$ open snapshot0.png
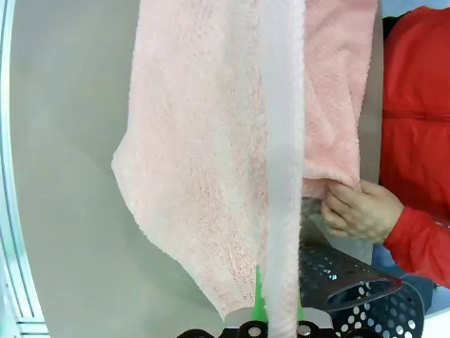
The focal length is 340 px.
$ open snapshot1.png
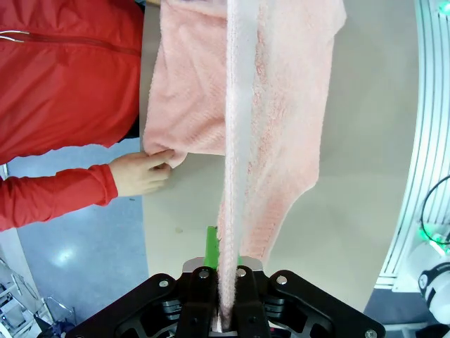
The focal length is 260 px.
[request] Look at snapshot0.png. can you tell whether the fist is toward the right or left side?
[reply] Right.
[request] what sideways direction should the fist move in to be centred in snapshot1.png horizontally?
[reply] Right.
